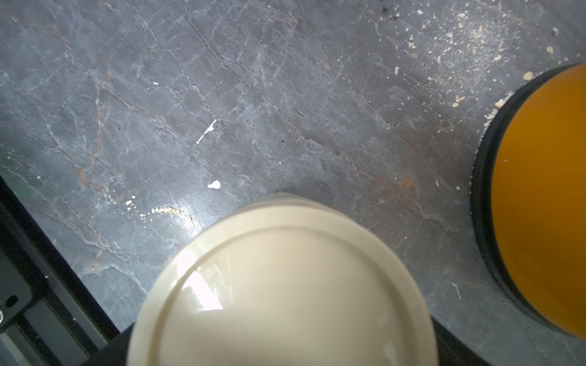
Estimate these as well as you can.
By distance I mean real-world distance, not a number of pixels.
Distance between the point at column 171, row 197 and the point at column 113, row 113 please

84 millimeters

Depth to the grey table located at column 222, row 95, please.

181 millimeters

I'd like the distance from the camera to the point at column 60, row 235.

174 millimeters

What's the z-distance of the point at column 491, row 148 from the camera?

178 millimeters

